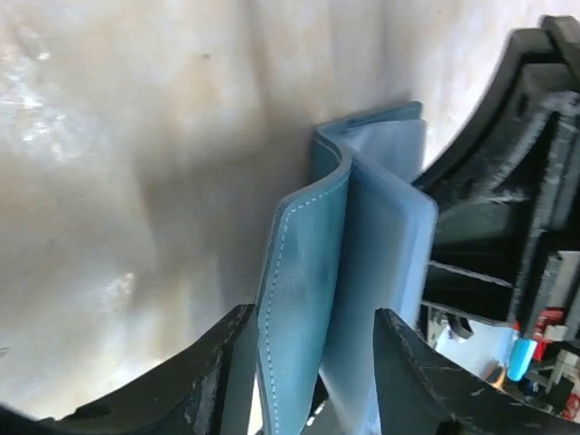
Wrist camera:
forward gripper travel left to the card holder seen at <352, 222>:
37 millimetres
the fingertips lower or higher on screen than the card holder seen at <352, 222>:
Lower
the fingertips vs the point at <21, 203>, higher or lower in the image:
Lower
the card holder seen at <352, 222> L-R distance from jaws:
Right 14 millimetres
